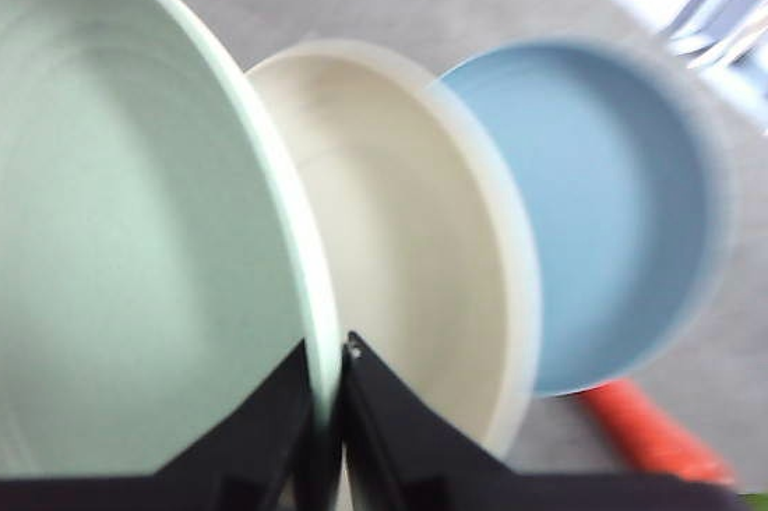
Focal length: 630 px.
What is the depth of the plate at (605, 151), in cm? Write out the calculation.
True size ~ 17.5 cm
Opposite edges: (554, 40), (650, 356)
Size in pixels = sqrt((650 - 554)**2 + (356 - 40)**2) = 330 px
Depth = focal length * true size / size in pixels = 630 * 17.5 / 330 = 33.4 cm
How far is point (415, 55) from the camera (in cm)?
63.7
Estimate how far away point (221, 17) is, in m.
0.568
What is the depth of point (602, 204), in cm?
35.1
